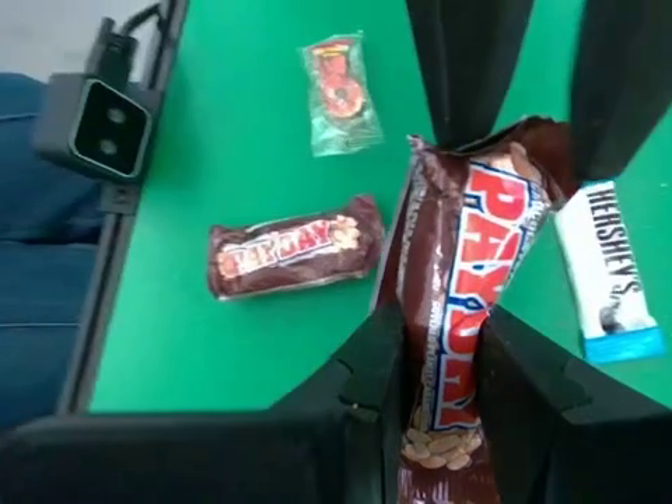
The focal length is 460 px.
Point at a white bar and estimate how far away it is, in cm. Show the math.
Position in the image: (609, 266)
Edge pixels: (571, 281), (636, 267)
Size in pixels = √((636 − 571)² + (281 − 267)²) = 66 px
Actual size ≈ 3.1 cm
Distance from the camera = focal length × actual size / size in pixels = 460 × 3.1 / 66 = 21.6 cm
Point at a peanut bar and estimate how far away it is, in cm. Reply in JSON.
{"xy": [469, 280], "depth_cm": 8.7}
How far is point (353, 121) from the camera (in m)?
0.249
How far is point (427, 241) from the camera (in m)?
0.091
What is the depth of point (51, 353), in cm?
42.3
